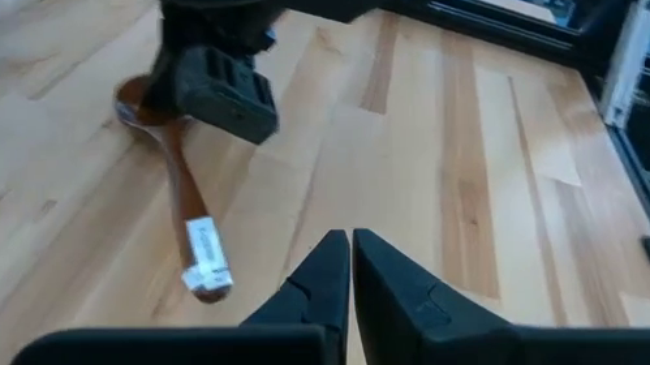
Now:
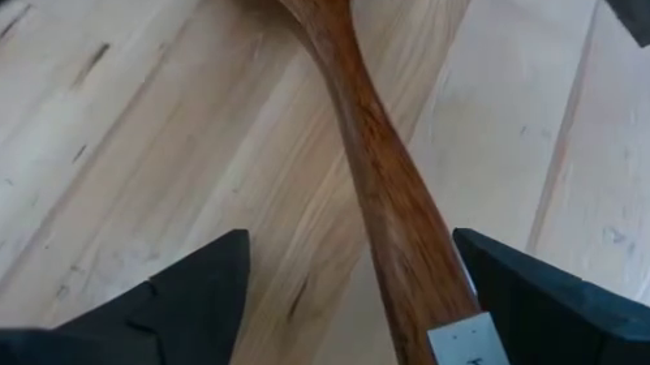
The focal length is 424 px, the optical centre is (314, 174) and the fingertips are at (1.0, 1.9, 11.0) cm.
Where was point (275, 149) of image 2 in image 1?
[147, 237]
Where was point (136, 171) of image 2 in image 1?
[69, 257]
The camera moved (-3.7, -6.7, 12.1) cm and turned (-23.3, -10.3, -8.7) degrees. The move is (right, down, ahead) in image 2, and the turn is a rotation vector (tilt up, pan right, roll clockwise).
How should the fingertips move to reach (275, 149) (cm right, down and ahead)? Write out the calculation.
In image 1: (147, 237)
Lens distortion: small
Corrected for the turn = (147, 237) rotated by (23.3, 10.3, 8.7) degrees = (232, 43)
Parallax in y = 43 - 149 = -106 px
Pixels from centre = 43 - 174 = -131 px
Depth = (focal length * move down - pixels from centre * move ahead) / parallax = (424 * (-6.7) - (-131) * 12.1) / (-106) = (-2840.8 - (-1585.1)) / (-106) = -1255.7 / (-106) = 11.8 cm
Right of the camera = (x - centre x) * depth / focal length = (275 - 314) * 11.8 / 424 = -1.1 cm
Down from the camera = (y - centre y) * depth / focal length = (149 - 174) * 11.8 / 424 = -0.7 cm
Offset = (right, down, depth) - fingertips = (-1.1, -0.7, 11.8) - (1.0, 1.9, 11.0) = (-2.1, -2.6, 0.8) cm
If I closed now, would that point be between the fingertips? no
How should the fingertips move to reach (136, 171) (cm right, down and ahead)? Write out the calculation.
In image 1: (69, 257)
Lens distortion: small
Corrected for the turn = (69, 257) rotated by (23.3, 10.3, 8.7) degrees = (163, 52)
Parallax in y = 52 - 171 = -119 px
Pixels from centre = 52 - 174 = -122 px
Depth = (focal length * move down - pixels from centre * move ahead) / parallax = (424 * (-6.7) - (-122) * 12.1) / (-119) = (-2840.8 - (-1476.2)) / (-119) = -1364.6 / (-119) = 11.5 cm
Right of the camera = (x - centre x) * depth / focal length = (136 - 314) * 11.5 / 424 = -4.8 cm
Down from the camera = (y - centre y) * depth / focal length = (171 - 174) * 11.5 / 424 = -0.1 cm
Offset = (right, down, depth) - fingertips = (-4.8, -0.1, 11.5) - (1.0, 1.9, 11.0) = (-5.8, -2.0, 0.5) cm
If I closed now, would that point be between the fingertips? no
